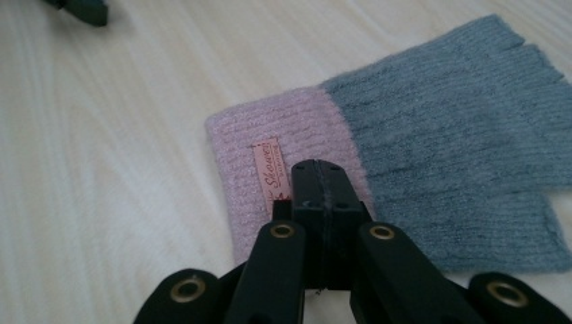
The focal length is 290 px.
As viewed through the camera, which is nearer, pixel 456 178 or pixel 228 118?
pixel 456 178

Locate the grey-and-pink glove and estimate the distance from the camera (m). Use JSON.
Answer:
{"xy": [432, 127], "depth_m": 0.112}

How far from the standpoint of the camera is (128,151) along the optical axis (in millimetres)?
142

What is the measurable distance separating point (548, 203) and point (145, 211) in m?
0.167

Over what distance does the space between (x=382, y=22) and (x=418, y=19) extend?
0.063 ft

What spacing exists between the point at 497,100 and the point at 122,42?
201 millimetres

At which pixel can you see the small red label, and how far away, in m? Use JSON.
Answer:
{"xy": [267, 165], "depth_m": 0.109}

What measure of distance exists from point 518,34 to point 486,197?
104 millimetres

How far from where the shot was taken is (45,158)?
14.6cm

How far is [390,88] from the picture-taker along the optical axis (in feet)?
0.463

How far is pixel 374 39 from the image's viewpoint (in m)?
0.153

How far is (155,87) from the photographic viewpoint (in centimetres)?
15.5

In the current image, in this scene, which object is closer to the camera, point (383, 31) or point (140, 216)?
point (140, 216)

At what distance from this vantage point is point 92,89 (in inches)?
6.27

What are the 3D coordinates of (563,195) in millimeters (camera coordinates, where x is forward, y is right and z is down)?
(117, 111, 13)

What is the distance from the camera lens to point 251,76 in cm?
15.1

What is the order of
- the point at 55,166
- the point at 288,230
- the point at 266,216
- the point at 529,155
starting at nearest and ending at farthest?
the point at 288,230 → the point at 266,216 → the point at 529,155 → the point at 55,166

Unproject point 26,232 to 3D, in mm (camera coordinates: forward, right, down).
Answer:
(132, -118, 32)

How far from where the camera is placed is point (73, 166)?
5.61 inches
